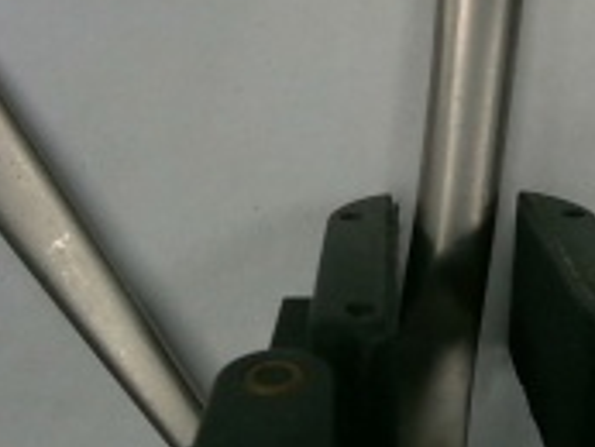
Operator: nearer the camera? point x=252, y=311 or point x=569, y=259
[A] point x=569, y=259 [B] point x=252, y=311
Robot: [A] point x=569, y=259
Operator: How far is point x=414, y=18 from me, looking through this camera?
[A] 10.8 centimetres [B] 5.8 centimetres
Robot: [A] 10.8 centimetres
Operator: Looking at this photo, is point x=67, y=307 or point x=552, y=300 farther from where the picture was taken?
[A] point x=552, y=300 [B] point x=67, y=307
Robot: [B] point x=67, y=307
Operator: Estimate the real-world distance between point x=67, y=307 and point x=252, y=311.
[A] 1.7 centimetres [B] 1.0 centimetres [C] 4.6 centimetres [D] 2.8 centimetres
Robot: [D] 2.8 centimetres
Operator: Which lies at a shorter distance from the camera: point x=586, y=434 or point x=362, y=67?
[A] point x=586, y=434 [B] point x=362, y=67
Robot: [A] point x=586, y=434
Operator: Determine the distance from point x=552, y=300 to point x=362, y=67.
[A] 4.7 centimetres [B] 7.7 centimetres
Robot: [A] 4.7 centimetres
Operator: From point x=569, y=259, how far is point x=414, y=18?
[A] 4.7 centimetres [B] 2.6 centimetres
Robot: [A] 4.7 centimetres
